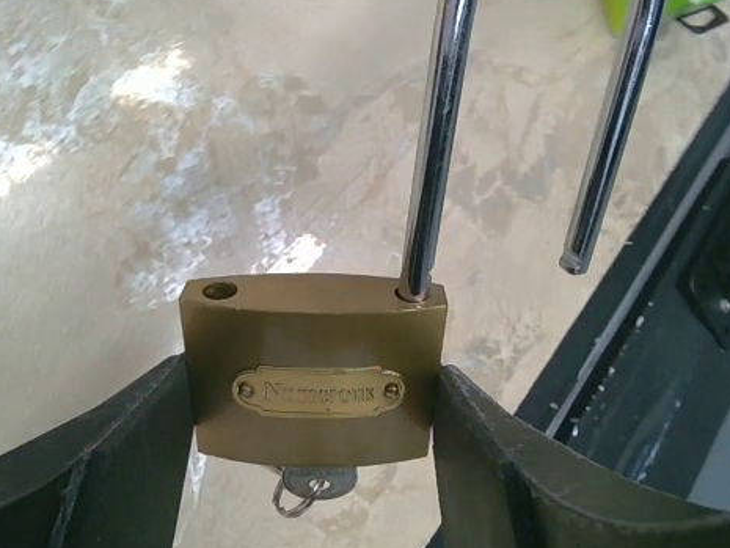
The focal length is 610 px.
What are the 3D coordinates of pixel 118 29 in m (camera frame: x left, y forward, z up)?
(0.095, 0.231, 0.094)

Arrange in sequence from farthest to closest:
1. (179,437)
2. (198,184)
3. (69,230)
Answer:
(198,184) → (69,230) → (179,437)

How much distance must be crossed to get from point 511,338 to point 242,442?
0.224 metres

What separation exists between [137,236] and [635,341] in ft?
1.010

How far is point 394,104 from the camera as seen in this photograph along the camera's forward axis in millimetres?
301

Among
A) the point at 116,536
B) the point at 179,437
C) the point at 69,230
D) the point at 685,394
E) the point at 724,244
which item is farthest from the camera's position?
the point at 724,244

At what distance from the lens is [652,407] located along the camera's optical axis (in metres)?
0.393

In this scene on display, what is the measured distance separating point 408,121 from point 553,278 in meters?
0.128

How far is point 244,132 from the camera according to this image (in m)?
0.257

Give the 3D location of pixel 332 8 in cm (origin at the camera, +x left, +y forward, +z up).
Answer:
(1.6, 28.4, 12.4)

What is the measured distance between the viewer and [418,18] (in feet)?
1.024

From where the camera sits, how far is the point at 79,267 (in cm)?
22.0

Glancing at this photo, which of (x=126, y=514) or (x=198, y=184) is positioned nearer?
(x=126, y=514)

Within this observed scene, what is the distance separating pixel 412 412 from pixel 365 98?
191mm

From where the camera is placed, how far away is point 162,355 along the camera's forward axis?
23.5 cm

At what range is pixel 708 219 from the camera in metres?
0.441

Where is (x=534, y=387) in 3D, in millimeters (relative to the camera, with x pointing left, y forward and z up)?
(-95, 345, -63)

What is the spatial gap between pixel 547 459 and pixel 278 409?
0.217 ft

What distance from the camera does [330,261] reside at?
10.91 inches

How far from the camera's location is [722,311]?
0.433 meters

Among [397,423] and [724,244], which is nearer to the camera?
[397,423]

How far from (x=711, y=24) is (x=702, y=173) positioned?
0.104 meters

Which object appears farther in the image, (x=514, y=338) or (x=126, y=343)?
(x=514, y=338)
